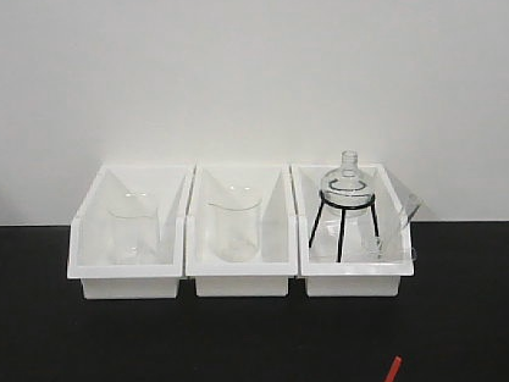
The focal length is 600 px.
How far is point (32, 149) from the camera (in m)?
0.992
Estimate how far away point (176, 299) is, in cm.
85.1
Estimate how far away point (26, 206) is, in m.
1.037
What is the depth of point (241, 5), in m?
0.900
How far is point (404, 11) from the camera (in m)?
0.911
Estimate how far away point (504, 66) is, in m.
0.953
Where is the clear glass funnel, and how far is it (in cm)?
(396, 208), 88.5 cm
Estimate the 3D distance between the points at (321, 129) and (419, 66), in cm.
18.2
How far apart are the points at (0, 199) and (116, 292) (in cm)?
33.0
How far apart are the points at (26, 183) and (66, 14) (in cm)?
29.9
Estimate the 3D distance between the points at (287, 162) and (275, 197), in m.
0.062
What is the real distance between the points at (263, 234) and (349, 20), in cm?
36.8
